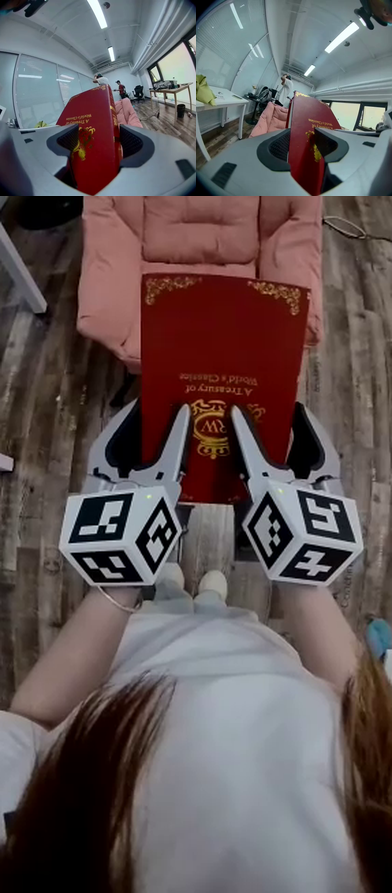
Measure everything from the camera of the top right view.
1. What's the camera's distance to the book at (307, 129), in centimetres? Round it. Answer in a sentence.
The estimated depth of the book at (307, 129) from the camera is 11 centimetres.
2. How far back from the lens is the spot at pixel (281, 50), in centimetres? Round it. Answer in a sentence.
Measured from the camera, the spot at pixel (281, 50) is 234 centimetres away.
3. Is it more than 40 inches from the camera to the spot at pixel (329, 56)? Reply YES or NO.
YES.
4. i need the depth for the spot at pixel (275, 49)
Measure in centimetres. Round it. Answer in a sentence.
The distance from the camera to the spot at pixel (275, 49) is 188 centimetres.
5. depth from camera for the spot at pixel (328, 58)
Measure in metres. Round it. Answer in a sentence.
The spot at pixel (328, 58) sits 1.94 metres from the camera.
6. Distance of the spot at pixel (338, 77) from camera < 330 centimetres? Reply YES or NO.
YES.
